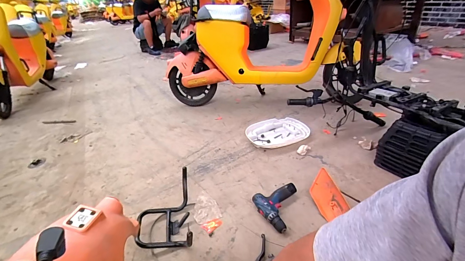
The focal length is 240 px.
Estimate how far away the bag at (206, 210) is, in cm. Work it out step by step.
Opposite edges: (197, 198), (222, 223)
True span: about 15.0 cm
Span in pixels = sqrt((222 - 197)^2 + (223 - 198)^2) = 35 px
Depth = focal length * true span / span in pixels = 240 * 15.0 / 35 = 102.9 cm
